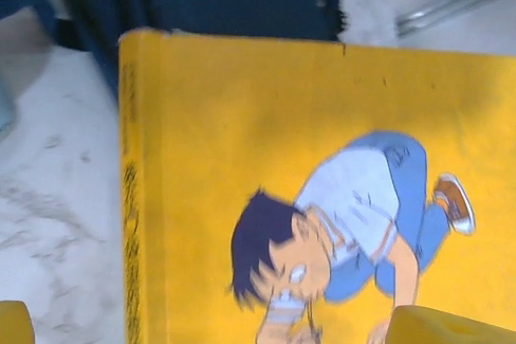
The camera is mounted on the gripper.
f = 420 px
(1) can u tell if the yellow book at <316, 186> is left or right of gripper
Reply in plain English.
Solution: Should be right.
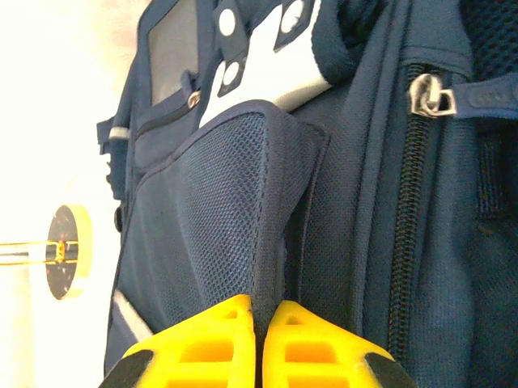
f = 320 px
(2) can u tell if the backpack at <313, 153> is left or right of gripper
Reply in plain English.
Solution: Should be right.
